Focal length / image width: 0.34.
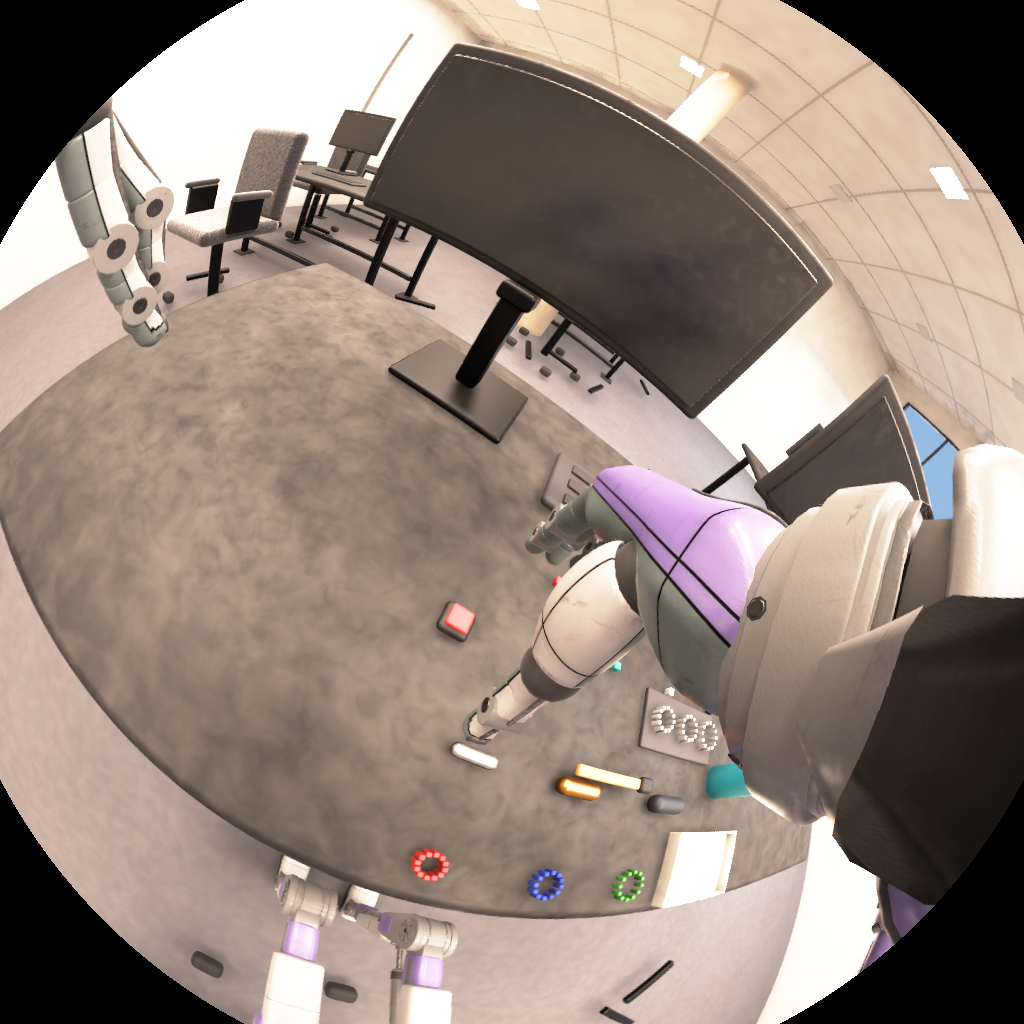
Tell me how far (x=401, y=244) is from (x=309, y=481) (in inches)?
158.97

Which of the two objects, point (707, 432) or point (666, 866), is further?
point (707, 432)

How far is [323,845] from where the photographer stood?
15.9cm

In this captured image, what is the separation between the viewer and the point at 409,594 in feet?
1.111

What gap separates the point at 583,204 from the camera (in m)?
0.322

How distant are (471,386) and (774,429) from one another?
19.313 ft

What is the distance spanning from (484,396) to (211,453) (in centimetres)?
43.2

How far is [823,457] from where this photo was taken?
0.418 metres

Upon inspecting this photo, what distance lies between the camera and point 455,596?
1.198 feet

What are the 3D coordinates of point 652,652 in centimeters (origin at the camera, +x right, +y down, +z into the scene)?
(21.4, 21.4, 47.1)

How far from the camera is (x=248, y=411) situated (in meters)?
0.336

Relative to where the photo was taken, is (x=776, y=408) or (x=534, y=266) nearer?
(x=534, y=266)

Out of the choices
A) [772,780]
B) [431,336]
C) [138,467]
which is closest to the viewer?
[772,780]

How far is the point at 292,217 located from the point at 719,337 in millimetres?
4410

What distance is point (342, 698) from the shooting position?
0.248m

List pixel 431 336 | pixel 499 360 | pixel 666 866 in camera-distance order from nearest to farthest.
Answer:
pixel 666 866, pixel 431 336, pixel 499 360

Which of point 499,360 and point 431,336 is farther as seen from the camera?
point 499,360

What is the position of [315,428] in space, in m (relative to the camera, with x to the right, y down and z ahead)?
(-0.246, -0.105, 0.380)

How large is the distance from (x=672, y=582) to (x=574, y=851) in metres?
0.401

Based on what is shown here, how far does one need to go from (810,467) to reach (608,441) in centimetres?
208.7

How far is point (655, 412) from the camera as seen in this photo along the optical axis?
3.579 metres

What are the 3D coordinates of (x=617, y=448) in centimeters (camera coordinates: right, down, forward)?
(78.6, -47.3, 248.7)

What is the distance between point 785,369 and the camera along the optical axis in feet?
12.329
